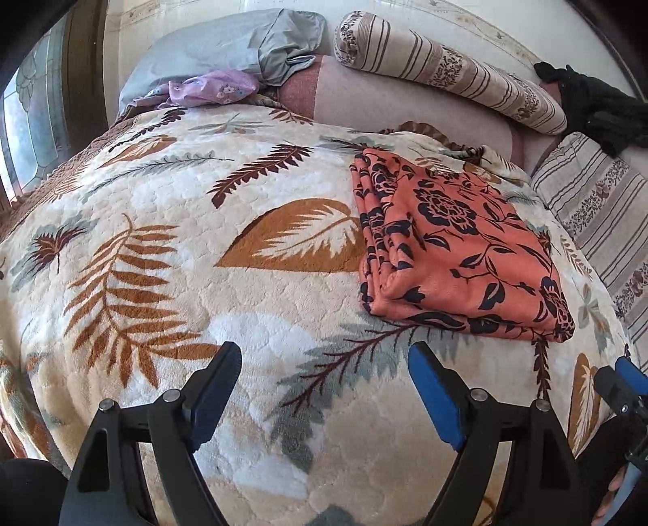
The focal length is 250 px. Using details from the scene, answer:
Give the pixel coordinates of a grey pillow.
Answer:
(227, 48)

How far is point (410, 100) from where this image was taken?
51.6cm

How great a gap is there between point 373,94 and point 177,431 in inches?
28.82

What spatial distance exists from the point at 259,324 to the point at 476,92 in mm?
719

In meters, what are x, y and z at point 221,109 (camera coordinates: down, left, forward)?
(-0.430, 0.259, 0.486)

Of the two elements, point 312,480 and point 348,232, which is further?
point 348,232

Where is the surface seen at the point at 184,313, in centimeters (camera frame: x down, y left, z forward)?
(2.4, 9.3, 14.8)

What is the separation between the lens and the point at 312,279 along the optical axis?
187mm

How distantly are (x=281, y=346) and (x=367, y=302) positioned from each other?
0.07 m

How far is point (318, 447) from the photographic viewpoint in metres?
0.11

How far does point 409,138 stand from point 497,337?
1.629ft

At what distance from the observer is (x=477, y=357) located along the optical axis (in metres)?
0.16

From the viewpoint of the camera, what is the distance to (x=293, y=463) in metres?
0.10

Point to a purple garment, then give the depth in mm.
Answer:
(211, 87), 461 mm

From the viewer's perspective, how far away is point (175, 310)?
148mm

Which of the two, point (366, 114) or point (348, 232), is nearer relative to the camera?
point (348, 232)

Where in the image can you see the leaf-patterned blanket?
(202, 251)

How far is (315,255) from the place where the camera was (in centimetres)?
20.4

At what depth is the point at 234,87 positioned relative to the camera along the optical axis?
45.2cm

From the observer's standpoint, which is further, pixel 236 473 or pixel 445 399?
pixel 236 473
